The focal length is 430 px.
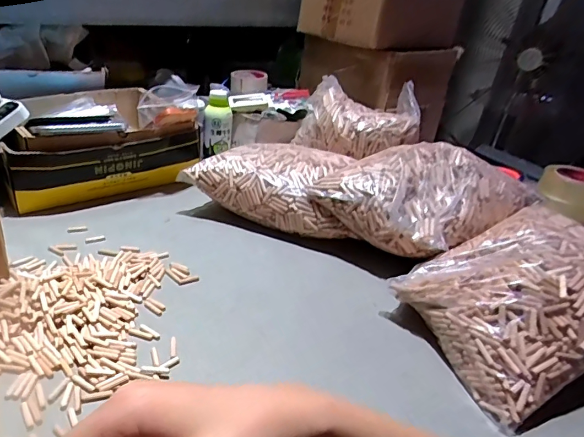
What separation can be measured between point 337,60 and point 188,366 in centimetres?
91.5

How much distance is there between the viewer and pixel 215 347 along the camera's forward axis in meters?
0.471

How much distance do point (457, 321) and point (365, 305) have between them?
120mm

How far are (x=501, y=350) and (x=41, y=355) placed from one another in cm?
47.2

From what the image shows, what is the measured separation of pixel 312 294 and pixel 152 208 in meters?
0.334

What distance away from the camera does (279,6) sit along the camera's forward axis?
117.0cm

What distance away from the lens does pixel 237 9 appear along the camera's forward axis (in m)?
1.108

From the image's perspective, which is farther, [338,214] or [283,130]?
[283,130]

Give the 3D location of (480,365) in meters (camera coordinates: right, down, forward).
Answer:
(0.194, 0.154, 0.464)

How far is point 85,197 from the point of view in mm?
708

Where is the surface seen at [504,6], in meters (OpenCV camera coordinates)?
(1.113, -1.115, 2.538)

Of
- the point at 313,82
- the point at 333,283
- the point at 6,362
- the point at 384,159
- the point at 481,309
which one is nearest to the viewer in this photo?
the point at 6,362

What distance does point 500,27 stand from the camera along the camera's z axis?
2541mm

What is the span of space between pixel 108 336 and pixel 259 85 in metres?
0.778

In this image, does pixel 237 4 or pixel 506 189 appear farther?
pixel 237 4

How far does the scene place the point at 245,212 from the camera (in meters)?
0.707

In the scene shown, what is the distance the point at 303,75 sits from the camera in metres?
1.228

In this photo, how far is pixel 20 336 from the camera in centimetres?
42.5

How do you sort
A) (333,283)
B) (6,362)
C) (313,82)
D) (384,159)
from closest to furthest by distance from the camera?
(6,362) → (333,283) → (384,159) → (313,82)

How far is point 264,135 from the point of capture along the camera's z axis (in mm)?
969

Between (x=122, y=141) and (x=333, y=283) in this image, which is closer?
(x=333, y=283)

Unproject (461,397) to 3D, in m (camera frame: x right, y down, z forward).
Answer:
(0.176, 0.188, 0.462)

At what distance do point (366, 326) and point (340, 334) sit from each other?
0.126ft
